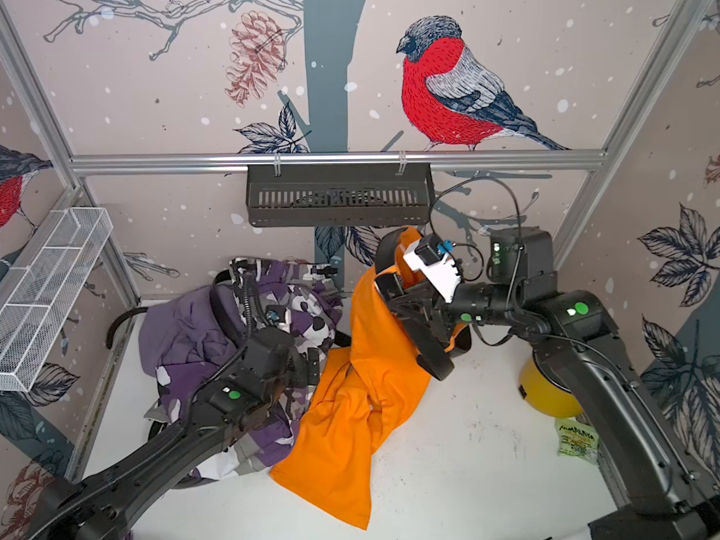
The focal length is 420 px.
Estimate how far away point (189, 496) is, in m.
0.867
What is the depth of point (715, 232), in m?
0.668
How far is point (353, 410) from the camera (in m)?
0.940
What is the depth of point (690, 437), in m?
0.734
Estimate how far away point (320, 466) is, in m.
0.894
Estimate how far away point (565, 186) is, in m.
1.022
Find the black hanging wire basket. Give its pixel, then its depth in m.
(278, 195), 0.959 m
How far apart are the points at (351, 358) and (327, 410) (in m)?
0.129
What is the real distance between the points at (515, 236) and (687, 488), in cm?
30.7
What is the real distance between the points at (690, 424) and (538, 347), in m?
0.486
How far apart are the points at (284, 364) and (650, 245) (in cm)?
74.6
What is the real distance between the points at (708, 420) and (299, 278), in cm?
88.3
